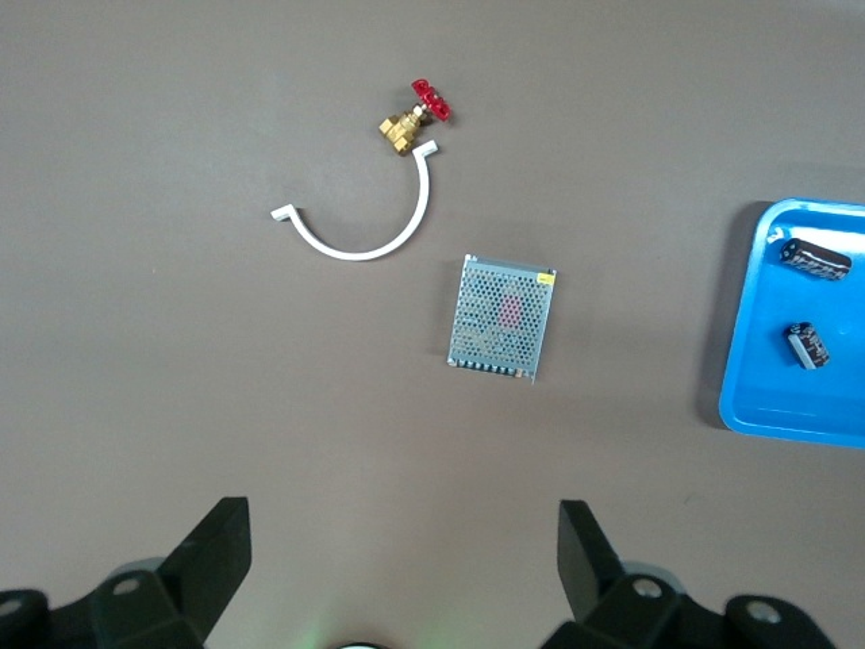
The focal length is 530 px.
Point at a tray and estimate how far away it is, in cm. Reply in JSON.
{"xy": [779, 399], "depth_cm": 61.3}
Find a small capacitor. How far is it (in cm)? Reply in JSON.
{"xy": [803, 338], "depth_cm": 57.9}
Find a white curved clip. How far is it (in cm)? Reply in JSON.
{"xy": [287, 212], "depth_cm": 58.2}
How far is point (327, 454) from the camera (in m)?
0.65
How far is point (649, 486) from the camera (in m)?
0.64
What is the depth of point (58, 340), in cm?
64.2
